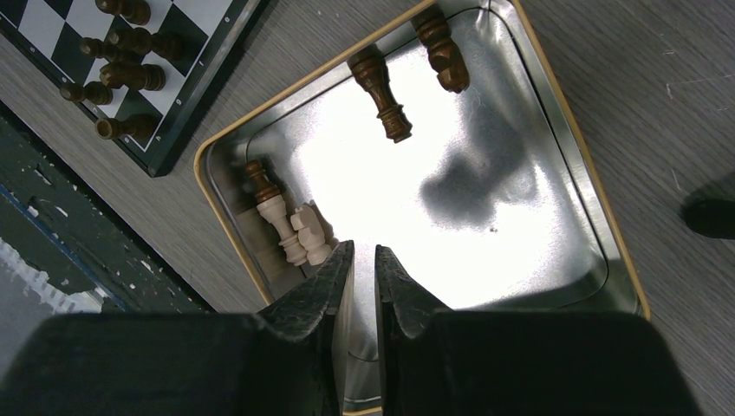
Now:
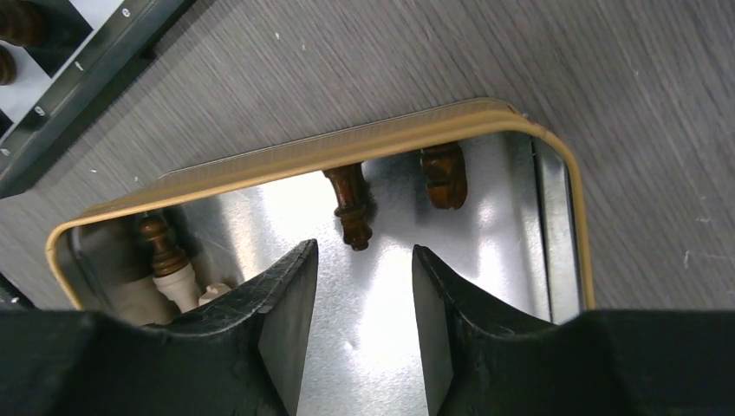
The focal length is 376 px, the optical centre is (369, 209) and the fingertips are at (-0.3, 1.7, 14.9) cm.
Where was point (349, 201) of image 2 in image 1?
[385, 104]
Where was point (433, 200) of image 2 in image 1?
[442, 84]
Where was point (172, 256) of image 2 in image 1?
[267, 187]
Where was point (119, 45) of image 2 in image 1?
[223, 46]
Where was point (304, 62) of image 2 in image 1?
[339, 25]
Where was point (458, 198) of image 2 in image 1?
[462, 79]
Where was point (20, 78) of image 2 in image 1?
[167, 83]
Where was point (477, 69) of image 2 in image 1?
out of view
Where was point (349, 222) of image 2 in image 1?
[388, 119]
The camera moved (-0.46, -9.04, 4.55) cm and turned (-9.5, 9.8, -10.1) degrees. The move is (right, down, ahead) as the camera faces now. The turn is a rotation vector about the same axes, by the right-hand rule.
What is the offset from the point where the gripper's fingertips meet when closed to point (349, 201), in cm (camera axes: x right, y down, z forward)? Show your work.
Match in image 1: (385, 104)
Lens distortion: small
Without the rotation = (385, 104) rotated by (9.5, -9.8, 10.1) degrees = (345, 32)
Disparity in y = 32 - 201 = -169 px
Pixels from centre = 32 - 209 = -177 px
Depth = (focal length * move down - pixels from centre * move ahead) / disparity = (376 * (-9.04) - (-177) * 4.55) / (-169) = (-3399.04 - (-805.35)) / (-169) = -2593.69 / (-169) = 15.3 cm
Right of the camera = (x - centre x) * depth / focal length = (349 - 369) * 15.3 / 376 = -0.8 cm
Down from the camera = (y - centre y) * depth / focal length = (201 - 209) * 15.3 / 376 = -0.3 cm
From the fingertips = (right, down, depth) - fingertips = (-0.8, -0.3, 15.3) - (-0.3, 1.7, 14.9) = (-0.5, -2.0, 0.4) cm
Between the fingers? no
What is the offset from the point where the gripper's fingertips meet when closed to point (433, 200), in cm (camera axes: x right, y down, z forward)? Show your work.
Match in image 1: (442, 84)
Lens distortion: small
Without the rotation = (442, 84) rotated by (9.5, -9.8, 10.1) degrees = (407, 24)
Disparity in y = 24 - 200 = -176 px
Pixels from centre = 24 - 209 = -185 px
Depth = (focal length * move down - pixels from centre * move ahead) / disparity = (376 * (-9.04) - (-185) * 4.55) / (-176) = (-3399.04 - (-841.75)) / (-176) = -2557.29 / (-176) = 14.5 cm
Right of the camera = (x - centre x) * depth / focal length = (433 - 369) * 14.5 / 376 = 2.5 cm
Down from the camera = (y - centre y) * depth / focal length = (200 - 209) * 14.5 / 376 = -0.3 cm
From the fingertips = (right, down, depth) - fingertips = (2.5, -0.3, 14.5) - (-0.3, 1.7, 14.9) = (2.8, -2.0, -0.4) cm
Between the fingers? maybe
